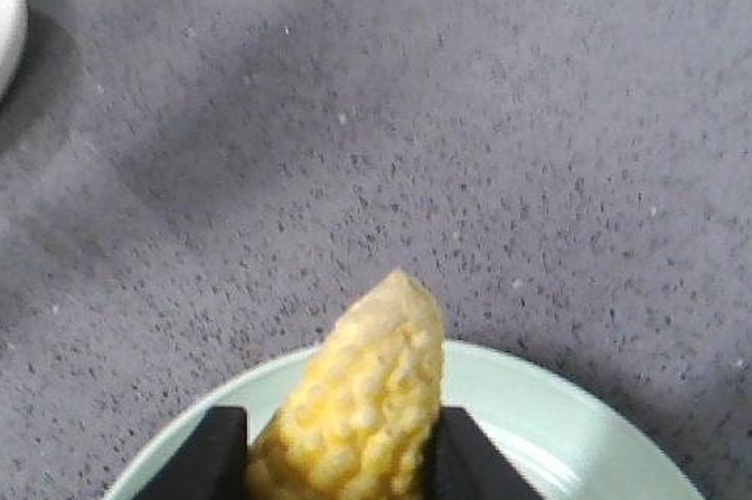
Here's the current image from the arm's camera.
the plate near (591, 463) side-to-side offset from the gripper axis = 0.071 m right
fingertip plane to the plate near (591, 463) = 0.081 m
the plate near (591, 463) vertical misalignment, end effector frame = 0.057 m down
